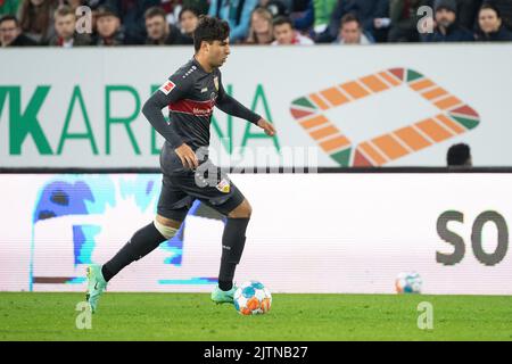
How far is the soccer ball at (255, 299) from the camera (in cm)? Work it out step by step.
Edges: (233, 297), (272, 297)
True span ≈ 28.2 cm
Apparent span = 272 - 233 = 39 px
Focal length ≈ 1270 px
Distance = focal length * true span / apparent span = 1270 * 28.2 / 39 = 918.3 cm
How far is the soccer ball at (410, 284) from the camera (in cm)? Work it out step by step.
Edges: (394, 283), (422, 283)
True span ≈ 24.7 cm
Apparent span = 422 - 394 = 28 px
Distance = focal length * true span / apparent span = 1270 * 24.7 / 28 = 1120.3 cm
